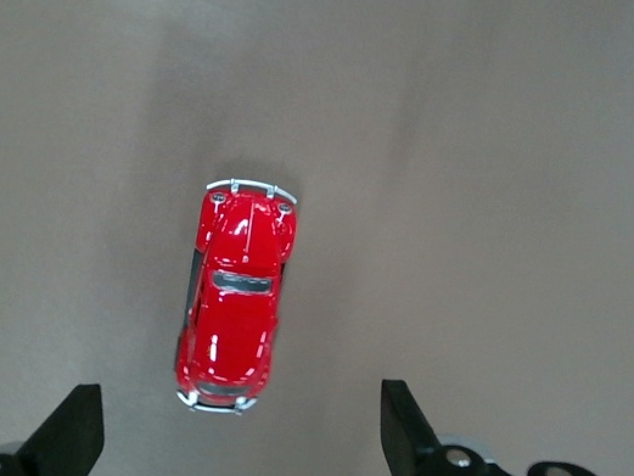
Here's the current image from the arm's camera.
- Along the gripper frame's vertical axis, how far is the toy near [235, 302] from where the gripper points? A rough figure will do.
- up 2 centimetres
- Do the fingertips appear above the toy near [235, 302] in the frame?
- no
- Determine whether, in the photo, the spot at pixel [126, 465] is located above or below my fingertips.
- below
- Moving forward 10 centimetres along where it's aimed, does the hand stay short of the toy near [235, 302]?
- no
